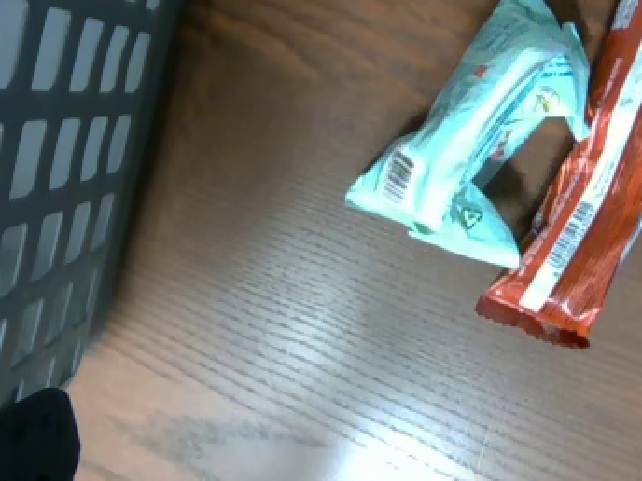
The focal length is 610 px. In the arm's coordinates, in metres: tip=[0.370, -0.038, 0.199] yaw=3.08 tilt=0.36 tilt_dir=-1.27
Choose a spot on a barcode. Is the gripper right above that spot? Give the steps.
Barcode: pixel (402, 164)
Going straight down, the gripper lands at: (413, 232)
Error right in the image ~ -0.003 m
Error up in the image ~ 0.035 m
Image right, in the arm's axes = (cos(yaw), sin(yaw)) = (cos(3.08), sin(3.08)) = (-0.998, 0.062)
Image up, in the arm's axes = (-sin(yaw), cos(yaw)) = (-0.062, -0.998)
Move = error right * image right + error up * image up = -0.003 * (-0.998, 0.062) + 0.035 * (-0.062, -0.998) = (0.001, -0.035) m
New position = tip + move = (0.370, -0.038) + (0.001, -0.035) = (0.371, -0.073) m
Length of the move = sqrt(0.001**2 + (-0.035)**2) = 0.035 m
Lined up (within 0.02 m)? 0.035 >= 0.02, so no
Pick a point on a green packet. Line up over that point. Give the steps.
Green packet: pixel (517, 81)
Going straight down, the gripper lands at: (413, 232)
Error right in the image ~ 0.042 m
Error up in the image ~ 0.070 m
Image right, in the arm's axes = (cos(yaw), sin(yaw)) = (cos(3.08), sin(3.08)) = (-0.998, 0.062)
Image up, in the arm's axes = (-sin(yaw), cos(yaw)) = (-0.062, -0.998)
Move = error right * image right + error up * image up = 0.042 * (-0.998, 0.062) + 0.070 * (-0.062, -0.998) = (-0.046, -0.067) m
New position = tip + move = (0.370, -0.038) + (-0.046, -0.067) = (0.324, -0.105) m
Length of the move = sqrt((-0.046)**2 + (-0.067)**2) = 0.081 m
Lined up before moving (within 0.02 m)? 0.081 >= 0.02, so no
